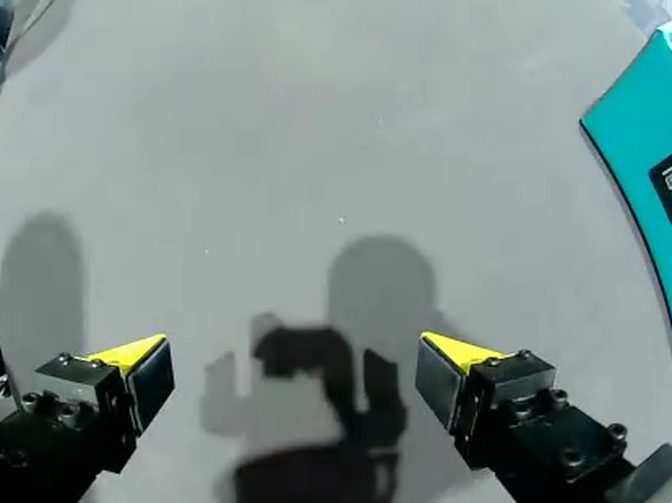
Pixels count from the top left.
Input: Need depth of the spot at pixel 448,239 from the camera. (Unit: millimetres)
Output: Close to 238 mm.
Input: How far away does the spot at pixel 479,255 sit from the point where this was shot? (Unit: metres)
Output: Roughly 0.235 m.
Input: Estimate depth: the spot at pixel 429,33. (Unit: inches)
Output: I'd say 11.0 in.
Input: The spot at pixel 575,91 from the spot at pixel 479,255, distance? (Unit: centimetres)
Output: About 22.7 cm.
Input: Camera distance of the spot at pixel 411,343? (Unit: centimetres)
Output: The camera is 22.2 cm from the spot at pixel 411,343.
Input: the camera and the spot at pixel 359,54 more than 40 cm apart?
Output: Nope.
